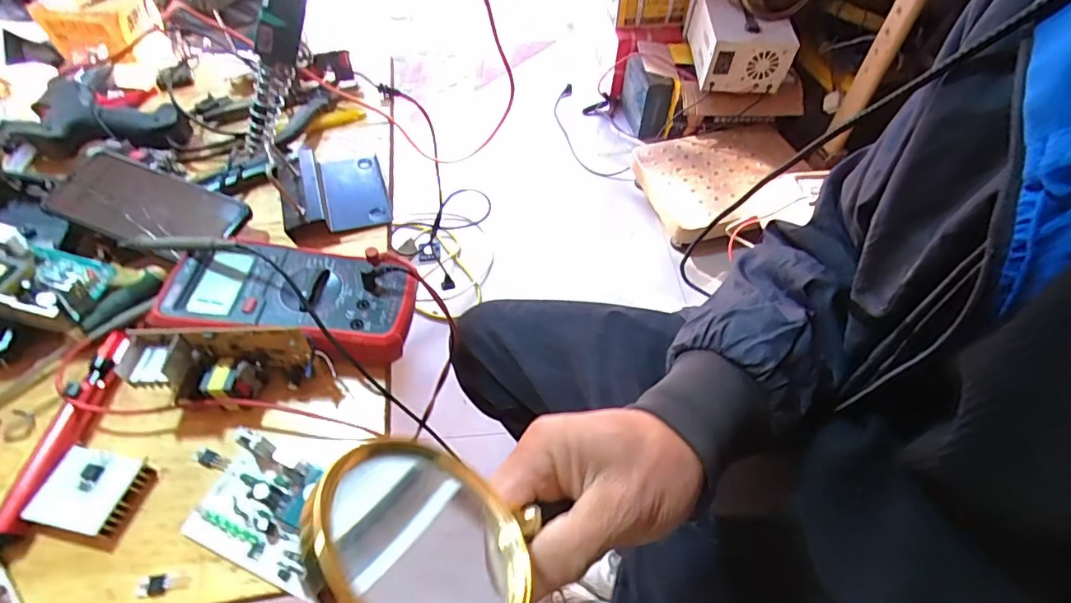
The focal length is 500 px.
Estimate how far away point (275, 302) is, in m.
0.377
